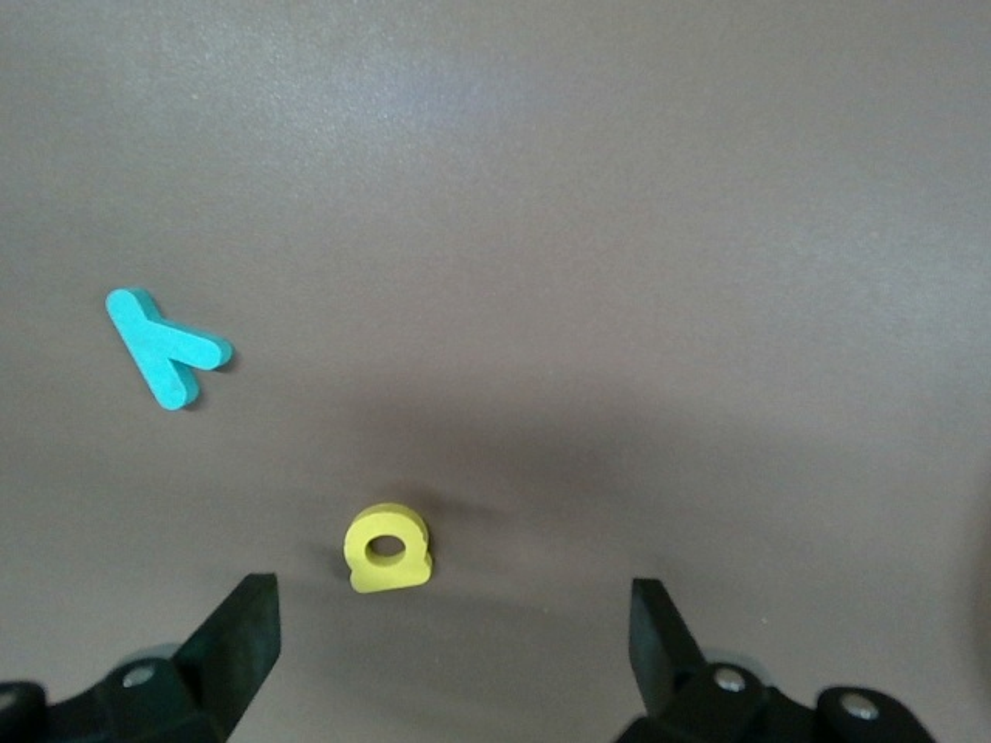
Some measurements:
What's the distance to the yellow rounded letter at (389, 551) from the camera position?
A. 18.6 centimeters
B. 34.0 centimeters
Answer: A. 18.6 centimeters
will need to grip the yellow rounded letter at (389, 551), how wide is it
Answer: 2.6 centimeters.
